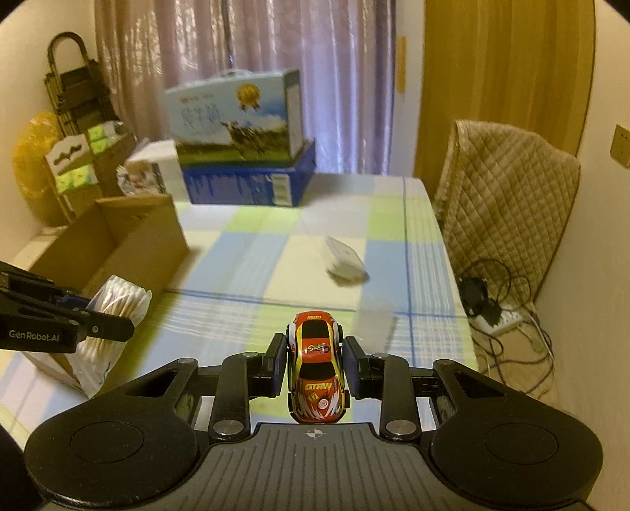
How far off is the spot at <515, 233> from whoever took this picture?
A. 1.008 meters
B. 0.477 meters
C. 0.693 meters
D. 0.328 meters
C
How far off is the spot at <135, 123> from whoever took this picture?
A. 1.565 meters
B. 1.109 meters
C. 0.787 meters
A
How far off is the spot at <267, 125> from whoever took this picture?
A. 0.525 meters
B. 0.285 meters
A
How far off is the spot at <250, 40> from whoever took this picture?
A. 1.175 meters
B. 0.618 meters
A
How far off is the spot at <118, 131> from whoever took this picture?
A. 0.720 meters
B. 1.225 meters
B
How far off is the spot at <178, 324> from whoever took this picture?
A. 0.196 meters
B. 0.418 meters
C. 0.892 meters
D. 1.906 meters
B
